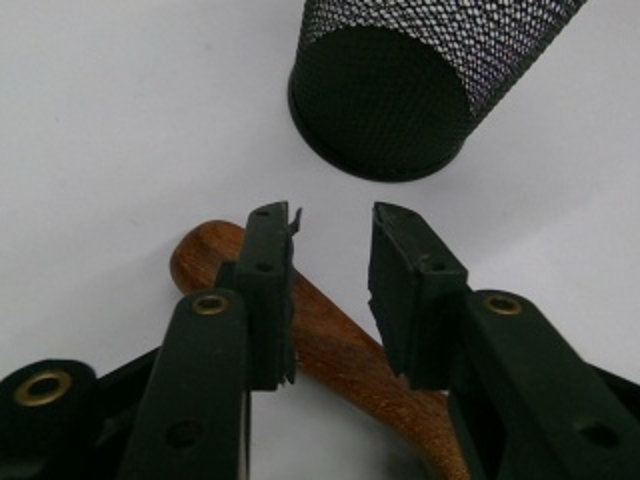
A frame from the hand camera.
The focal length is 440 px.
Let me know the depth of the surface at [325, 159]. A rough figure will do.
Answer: 18 centimetres
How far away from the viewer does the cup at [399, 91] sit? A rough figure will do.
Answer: 14 centimetres
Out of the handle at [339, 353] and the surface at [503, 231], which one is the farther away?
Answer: the surface at [503, 231]
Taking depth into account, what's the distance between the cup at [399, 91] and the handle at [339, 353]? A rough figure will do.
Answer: 8 centimetres
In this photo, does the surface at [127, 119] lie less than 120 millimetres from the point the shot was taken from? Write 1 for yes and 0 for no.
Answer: 0
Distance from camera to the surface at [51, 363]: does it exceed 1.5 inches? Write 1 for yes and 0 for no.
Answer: 1
